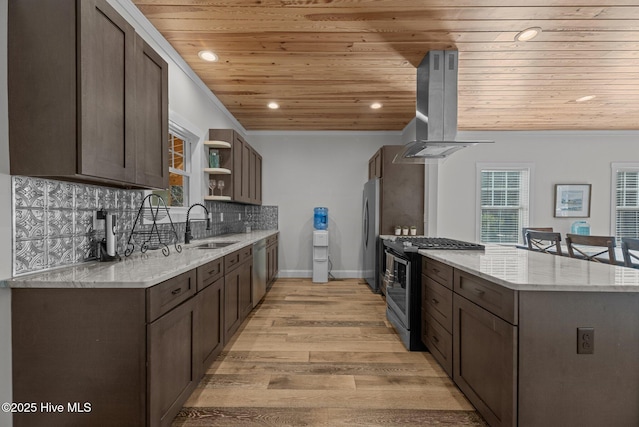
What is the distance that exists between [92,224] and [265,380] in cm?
153

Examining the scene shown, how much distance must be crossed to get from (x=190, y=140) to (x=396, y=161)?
2.31m

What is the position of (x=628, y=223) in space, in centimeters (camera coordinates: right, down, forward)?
(525, 17, 525)

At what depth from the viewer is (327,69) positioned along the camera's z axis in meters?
3.11

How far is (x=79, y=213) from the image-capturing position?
179 cm

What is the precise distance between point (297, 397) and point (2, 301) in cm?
162

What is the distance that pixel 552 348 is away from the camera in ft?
4.69

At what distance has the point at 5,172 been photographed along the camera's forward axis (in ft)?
4.66

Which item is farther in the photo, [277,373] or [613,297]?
[277,373]

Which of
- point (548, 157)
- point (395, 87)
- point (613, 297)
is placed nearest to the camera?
point (613, 297)

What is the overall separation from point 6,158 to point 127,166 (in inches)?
18.8

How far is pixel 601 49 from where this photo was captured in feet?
8.79

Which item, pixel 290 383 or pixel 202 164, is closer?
pixel 290 383

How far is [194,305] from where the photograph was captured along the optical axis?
1893mm

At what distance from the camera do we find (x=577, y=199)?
526cm

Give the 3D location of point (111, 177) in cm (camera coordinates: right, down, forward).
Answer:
(-107, -19, 160)

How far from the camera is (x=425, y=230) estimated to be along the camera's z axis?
478 centimetres

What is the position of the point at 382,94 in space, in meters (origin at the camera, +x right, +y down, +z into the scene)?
(0.77, -1.45, 3.77)

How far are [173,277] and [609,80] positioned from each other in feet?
15.1

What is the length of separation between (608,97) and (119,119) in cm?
523

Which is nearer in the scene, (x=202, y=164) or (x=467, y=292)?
(x=467, y=292)

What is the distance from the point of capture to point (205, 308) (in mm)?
2109

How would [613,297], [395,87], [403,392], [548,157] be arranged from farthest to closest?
[548,157] > [395,87] > [403,392] > [613,297]
